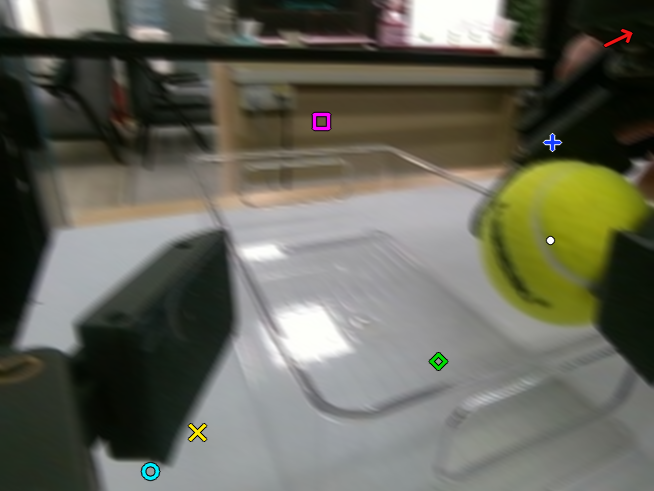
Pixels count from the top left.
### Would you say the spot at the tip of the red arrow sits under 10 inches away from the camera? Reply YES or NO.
YES

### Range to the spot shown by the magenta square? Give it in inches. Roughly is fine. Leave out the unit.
66

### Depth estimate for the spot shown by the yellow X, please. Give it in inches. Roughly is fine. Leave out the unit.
8

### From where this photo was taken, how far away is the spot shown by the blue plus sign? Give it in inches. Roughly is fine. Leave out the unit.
8

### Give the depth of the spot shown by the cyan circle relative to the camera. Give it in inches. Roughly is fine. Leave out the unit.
7

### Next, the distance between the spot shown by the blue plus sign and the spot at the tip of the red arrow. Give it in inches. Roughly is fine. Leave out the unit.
2

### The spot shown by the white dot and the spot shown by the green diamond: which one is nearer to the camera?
spot shown by the white dot

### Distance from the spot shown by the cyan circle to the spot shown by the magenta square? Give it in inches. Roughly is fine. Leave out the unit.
63

